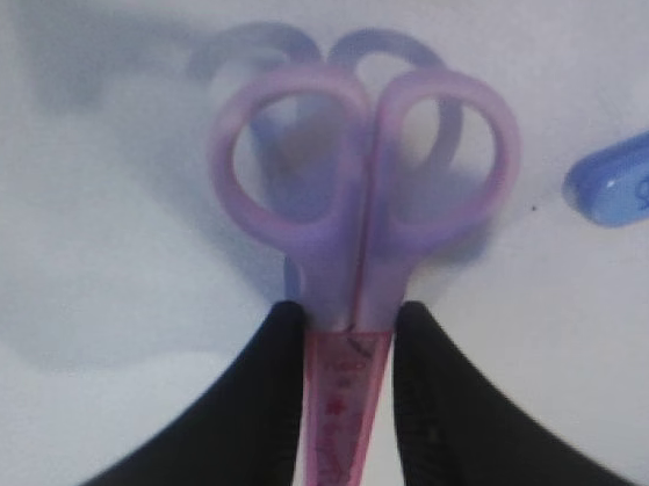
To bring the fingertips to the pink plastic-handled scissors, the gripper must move 0 cm right, 2 cm up and 1 cm forward.
